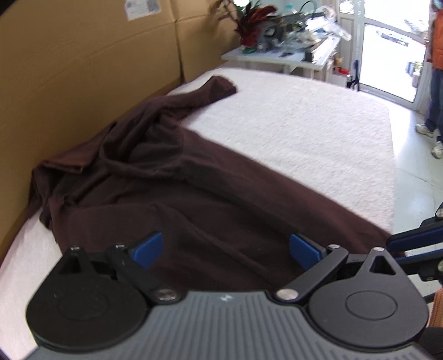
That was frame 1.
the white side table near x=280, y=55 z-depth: 47.7 cm
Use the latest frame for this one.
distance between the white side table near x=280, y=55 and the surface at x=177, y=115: 37.8 cm
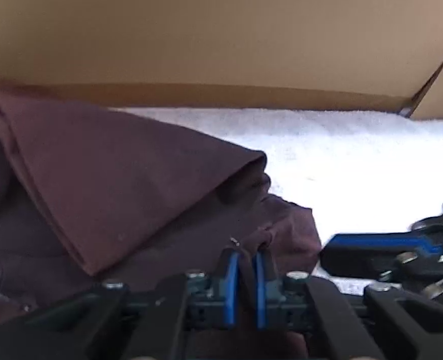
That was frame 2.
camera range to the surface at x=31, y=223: 18.4 cm
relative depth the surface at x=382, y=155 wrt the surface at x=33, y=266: 13.8 cm
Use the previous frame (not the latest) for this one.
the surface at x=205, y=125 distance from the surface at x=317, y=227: 21.8 cm
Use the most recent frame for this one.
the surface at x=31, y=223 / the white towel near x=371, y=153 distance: 26.2 cm
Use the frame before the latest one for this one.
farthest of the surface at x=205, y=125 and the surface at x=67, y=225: the surface at x=205, y=125
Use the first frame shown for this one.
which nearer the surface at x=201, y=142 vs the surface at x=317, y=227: the surface at x=317, y=227
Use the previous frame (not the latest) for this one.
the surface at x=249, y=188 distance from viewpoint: 19.8 cm
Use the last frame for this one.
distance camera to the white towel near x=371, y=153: 30.4 cm
